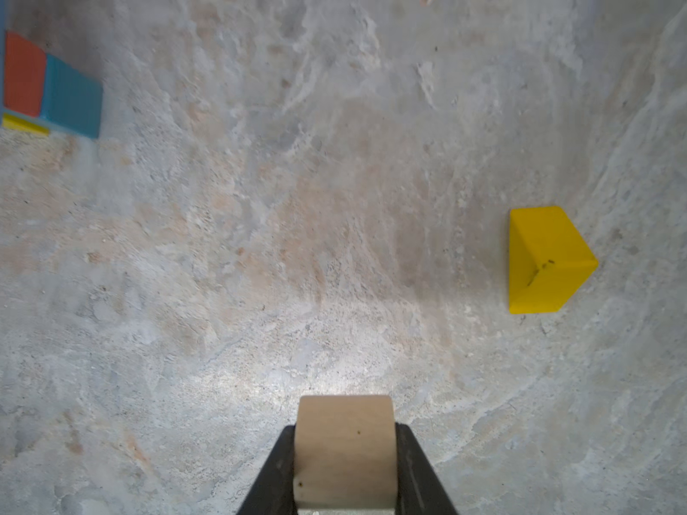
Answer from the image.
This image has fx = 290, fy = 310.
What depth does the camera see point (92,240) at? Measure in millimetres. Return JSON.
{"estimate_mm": 183}
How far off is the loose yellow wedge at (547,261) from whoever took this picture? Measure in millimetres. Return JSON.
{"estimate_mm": 144}
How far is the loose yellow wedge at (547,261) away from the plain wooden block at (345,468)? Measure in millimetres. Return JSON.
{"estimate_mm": 131}
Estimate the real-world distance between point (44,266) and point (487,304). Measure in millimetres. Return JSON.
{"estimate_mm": 279}
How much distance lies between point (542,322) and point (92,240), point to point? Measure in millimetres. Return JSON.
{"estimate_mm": 282}
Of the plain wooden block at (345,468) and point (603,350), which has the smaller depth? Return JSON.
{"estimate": "plain wooden block at (345,468)"}
